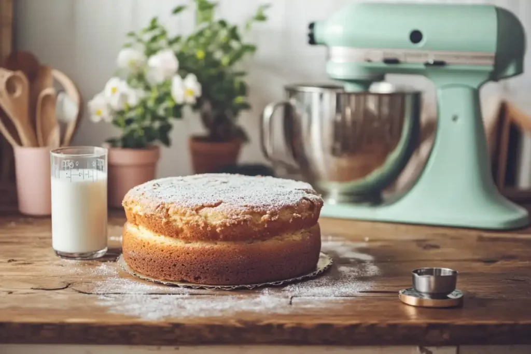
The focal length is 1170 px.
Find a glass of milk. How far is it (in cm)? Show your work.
Location: (80, 201)
Endpoints: (79, 146), (80, 259)
Size in the image = √((80 − 79)² + (259 − 146)²) = 113 px
True size ≈ 12.8 cm
Depth = focal length × true size / size in the image = 1170 × 12.8 / 113 = 132.5 cm
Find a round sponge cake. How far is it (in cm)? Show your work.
Location: (222, 229)
Endpoints: (124, 229), (318, 229)
Size in the image = 318 − 124 = 194 px
True size ≈ 20.9 cm
Depth = focal length × true size / size in the image = 1170 × 20.9 / 194 = 126.0 cm
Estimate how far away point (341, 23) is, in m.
1.472
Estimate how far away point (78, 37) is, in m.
1.717
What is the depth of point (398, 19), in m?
1.461
